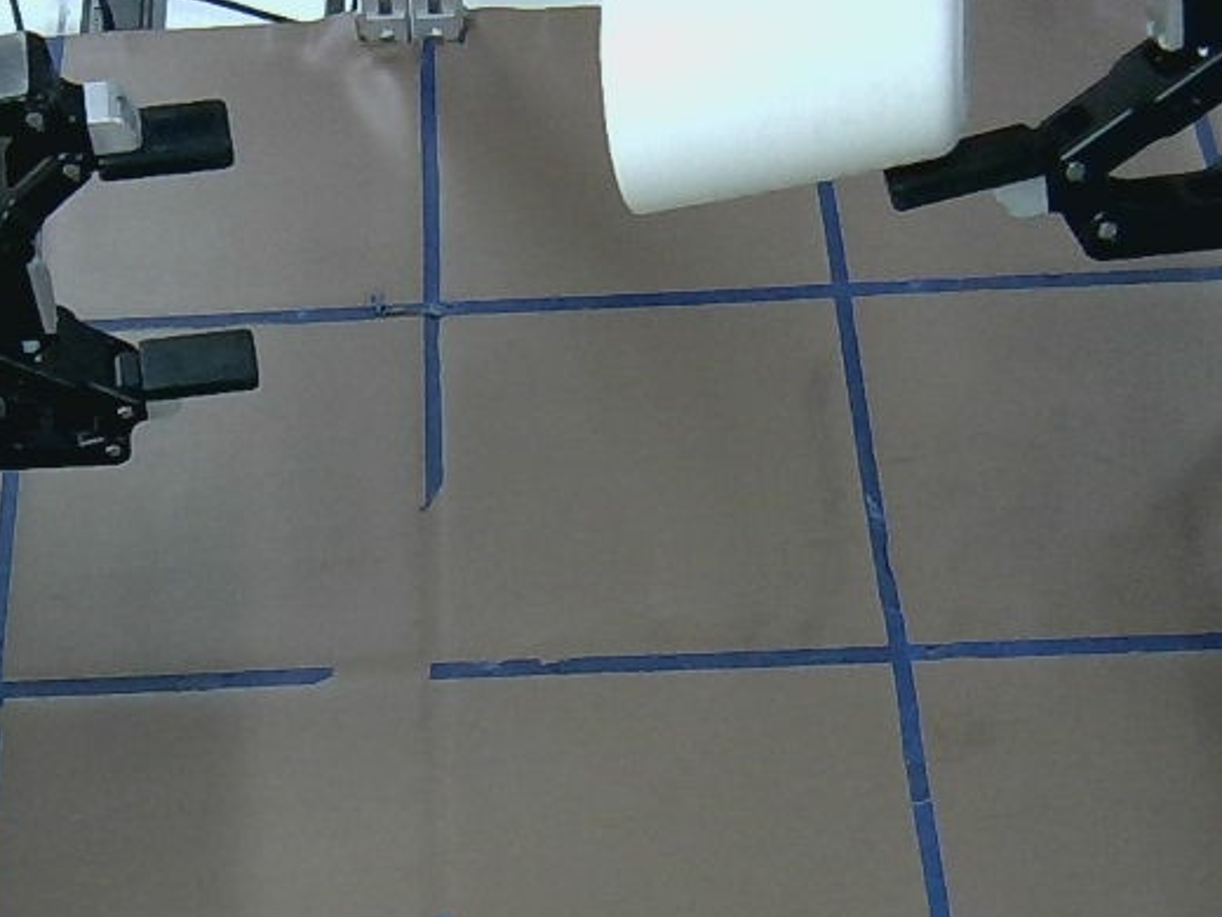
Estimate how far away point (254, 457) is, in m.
0.947
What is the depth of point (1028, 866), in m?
0.826
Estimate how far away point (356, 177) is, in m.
1.032
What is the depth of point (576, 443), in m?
0.941
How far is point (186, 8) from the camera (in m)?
1.199
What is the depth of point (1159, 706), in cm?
85.4
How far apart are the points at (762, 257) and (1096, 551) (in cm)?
26.2
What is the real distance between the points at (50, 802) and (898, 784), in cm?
44.1
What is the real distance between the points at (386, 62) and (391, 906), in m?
0.559
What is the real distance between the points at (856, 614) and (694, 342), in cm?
19.2
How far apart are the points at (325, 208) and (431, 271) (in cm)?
8.7
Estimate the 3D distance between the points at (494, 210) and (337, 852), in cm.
42.2
